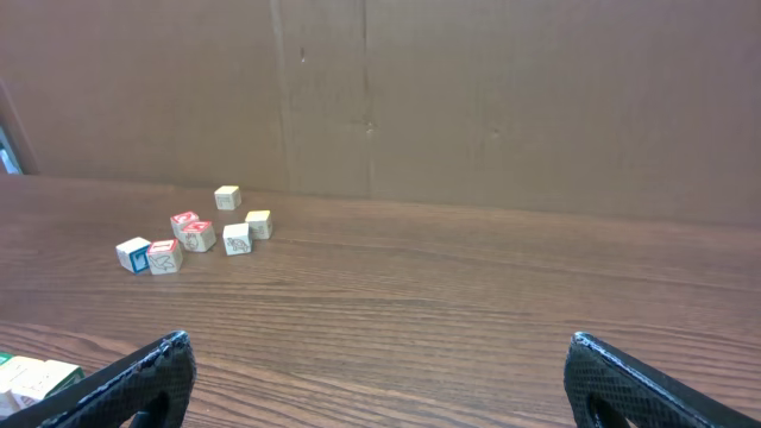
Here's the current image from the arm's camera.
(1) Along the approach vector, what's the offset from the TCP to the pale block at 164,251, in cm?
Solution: Approx. 31.9 cm.
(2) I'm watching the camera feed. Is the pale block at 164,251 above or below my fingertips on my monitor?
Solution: Above.
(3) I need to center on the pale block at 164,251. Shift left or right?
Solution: Left.
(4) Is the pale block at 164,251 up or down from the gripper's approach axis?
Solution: Down.
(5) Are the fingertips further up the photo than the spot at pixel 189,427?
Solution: Yes.
